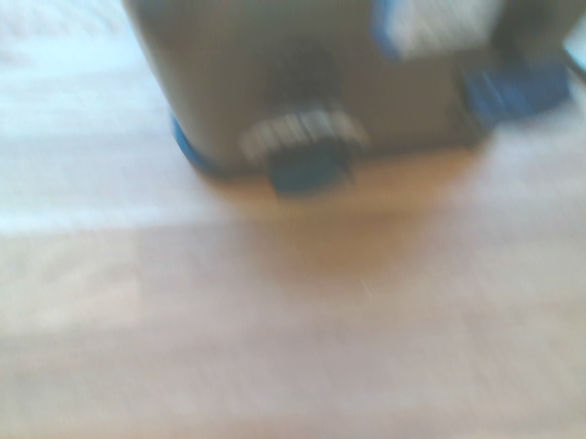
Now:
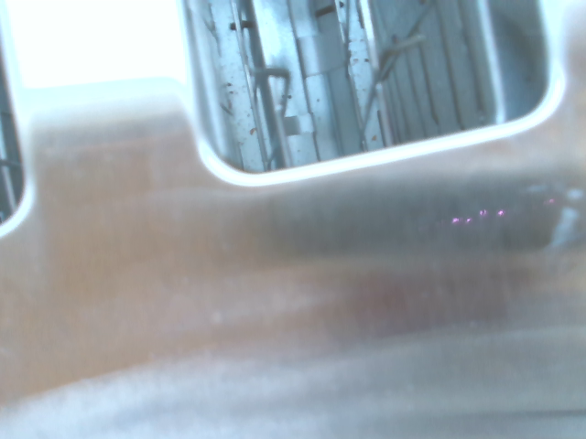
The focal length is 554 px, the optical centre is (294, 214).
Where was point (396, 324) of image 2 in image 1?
out of view
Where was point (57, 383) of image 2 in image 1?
out of view
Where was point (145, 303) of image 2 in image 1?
out of view
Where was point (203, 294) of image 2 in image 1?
out of view
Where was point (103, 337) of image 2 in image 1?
out of view
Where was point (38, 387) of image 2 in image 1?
out of view
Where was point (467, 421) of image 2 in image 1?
out of view
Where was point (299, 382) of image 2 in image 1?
out of view
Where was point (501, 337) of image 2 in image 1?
out of view
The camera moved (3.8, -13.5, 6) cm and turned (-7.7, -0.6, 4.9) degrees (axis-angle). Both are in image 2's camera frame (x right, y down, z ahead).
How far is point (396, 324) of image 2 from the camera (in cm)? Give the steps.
Match in image 1: out of view, so can't triangulate
Estimated depth: about 6.1 cm
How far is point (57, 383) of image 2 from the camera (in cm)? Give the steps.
Match in image 1: out of view, so can't triangulate
Estimated depth: about 6.0 cm
